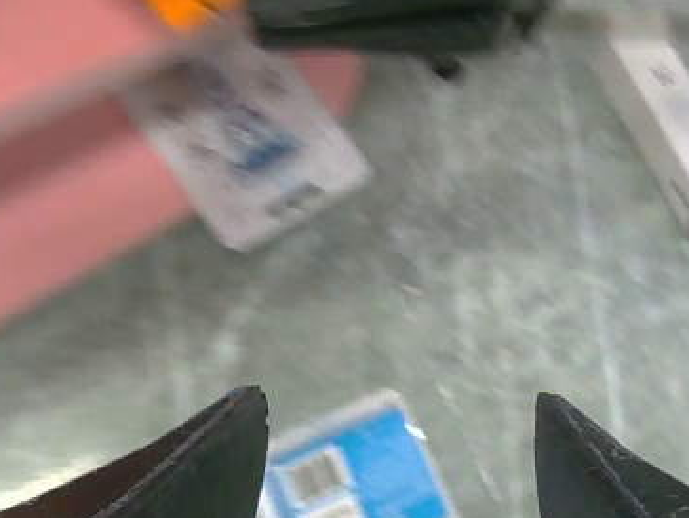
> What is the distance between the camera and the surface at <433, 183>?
51.4 cm
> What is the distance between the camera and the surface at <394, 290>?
47.6 cm
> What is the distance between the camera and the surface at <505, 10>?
24.0 cm
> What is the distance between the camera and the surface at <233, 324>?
44.3 cm
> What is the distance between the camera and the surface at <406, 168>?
51.3 cm
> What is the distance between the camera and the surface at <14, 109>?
25.4 cm
